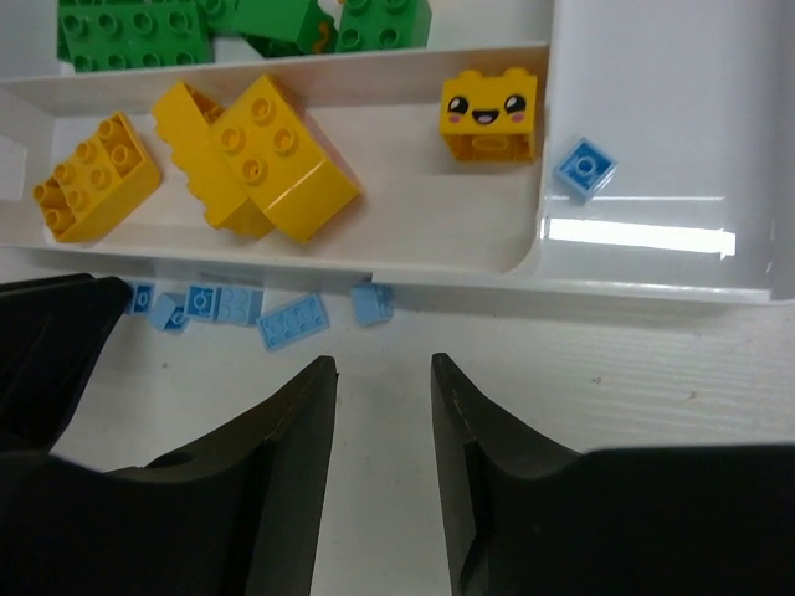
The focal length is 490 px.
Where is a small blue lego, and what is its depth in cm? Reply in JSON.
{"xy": [586, 170], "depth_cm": 17.9}
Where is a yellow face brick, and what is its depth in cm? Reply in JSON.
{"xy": [487, 118], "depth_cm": 16.2}
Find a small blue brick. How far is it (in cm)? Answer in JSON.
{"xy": [299, 319], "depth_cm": 21.6}
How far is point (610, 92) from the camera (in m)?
0.183
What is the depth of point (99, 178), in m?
0.226
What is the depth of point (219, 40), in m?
0.231
